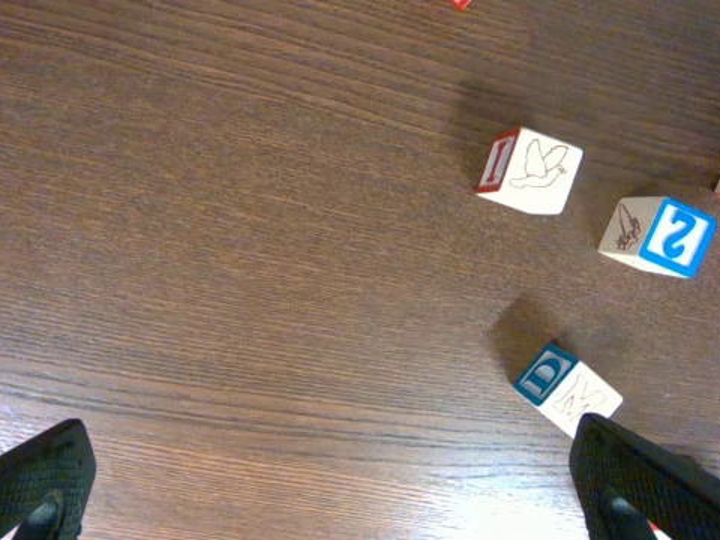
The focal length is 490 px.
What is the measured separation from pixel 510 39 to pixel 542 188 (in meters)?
0.08

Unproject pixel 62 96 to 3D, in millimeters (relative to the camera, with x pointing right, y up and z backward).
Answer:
(-135, 79, -213)

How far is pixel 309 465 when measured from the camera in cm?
24.9

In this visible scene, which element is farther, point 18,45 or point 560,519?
point 560,519

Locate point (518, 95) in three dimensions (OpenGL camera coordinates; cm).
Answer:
(7.7, 8.5, -24.1)

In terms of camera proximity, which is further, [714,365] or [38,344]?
[714,365]

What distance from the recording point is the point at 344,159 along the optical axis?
0.23m

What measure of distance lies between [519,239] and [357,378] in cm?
10.8

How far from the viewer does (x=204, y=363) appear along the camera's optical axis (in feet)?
0.77

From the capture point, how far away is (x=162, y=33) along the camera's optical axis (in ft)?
0.71

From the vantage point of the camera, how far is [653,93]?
0.25 metres

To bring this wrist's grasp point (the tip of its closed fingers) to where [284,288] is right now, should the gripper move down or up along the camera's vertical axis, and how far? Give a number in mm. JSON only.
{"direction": "up", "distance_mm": 25}

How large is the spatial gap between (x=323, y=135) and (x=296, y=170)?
0.02 meters

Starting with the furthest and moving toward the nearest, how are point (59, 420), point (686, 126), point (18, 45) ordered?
point (686, 126), point (59, 420), point (18, 45)

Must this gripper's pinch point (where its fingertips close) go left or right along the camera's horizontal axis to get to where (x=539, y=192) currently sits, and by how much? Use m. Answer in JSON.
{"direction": "right", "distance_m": 0.084}

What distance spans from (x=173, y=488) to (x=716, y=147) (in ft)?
1.07

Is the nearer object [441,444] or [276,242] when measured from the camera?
[276,242]

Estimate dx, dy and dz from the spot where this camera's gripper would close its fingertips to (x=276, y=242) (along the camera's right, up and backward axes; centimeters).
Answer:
(-3.4, 4.7, -13.9)

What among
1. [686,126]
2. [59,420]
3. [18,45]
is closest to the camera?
[18,45]

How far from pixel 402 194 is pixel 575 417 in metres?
0.13

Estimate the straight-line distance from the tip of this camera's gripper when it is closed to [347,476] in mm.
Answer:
174

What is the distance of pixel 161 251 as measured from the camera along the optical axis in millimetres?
227

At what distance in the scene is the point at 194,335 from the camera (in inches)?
9.19

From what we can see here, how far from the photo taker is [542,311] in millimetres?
255

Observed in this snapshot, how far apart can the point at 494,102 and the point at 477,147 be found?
0.02 meters

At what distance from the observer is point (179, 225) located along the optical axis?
0.743ft

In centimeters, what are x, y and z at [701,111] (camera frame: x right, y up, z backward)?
(17.3, 8.0, -25.4)
